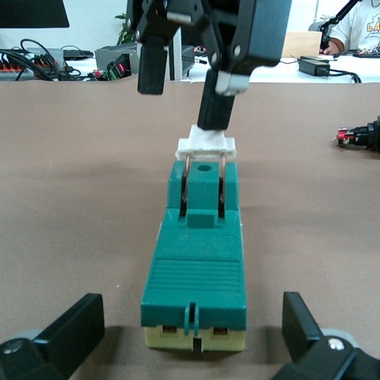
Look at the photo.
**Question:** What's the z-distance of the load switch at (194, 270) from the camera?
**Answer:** roughly 135 millimeters

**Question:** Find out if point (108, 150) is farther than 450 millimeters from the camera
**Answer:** no

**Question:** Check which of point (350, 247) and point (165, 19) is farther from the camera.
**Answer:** point (165, 19)

